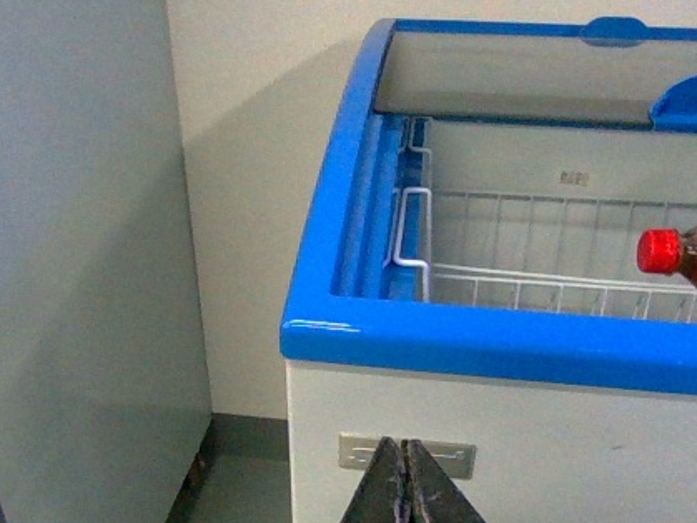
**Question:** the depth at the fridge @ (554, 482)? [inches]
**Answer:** The fridge @ (554, 482) sits about 13.7 in away.

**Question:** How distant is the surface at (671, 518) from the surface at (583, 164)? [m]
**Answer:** I'd say 0.533 m.

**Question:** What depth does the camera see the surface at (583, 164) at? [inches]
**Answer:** It's 31.8 in away.

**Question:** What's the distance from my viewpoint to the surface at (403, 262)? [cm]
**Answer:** The camera is 42.6 cm from the surface at (403, 262).

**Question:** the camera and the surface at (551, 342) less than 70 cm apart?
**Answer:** Yep.

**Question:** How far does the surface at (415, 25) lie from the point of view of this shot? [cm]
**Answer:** Depth: 75.9 cm.

